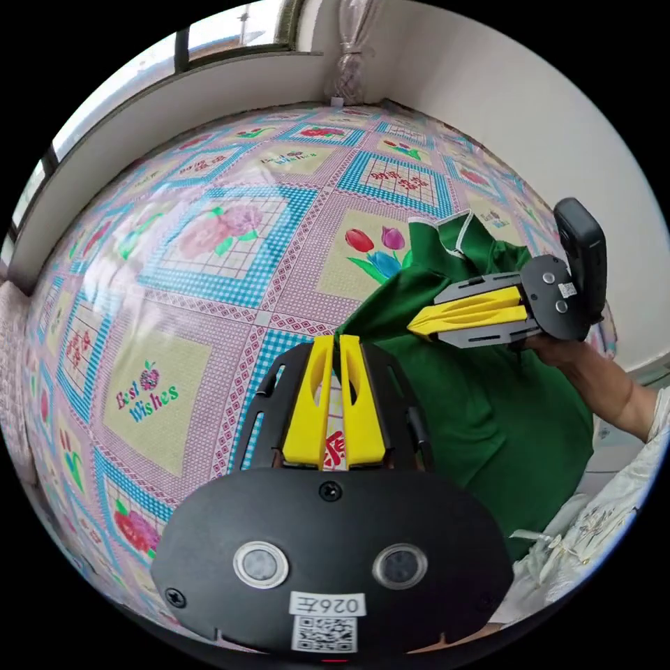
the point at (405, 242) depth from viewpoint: 33 centimeters.
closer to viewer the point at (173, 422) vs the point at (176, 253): The point at (173, 422).
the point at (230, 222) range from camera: 31 centimeters.
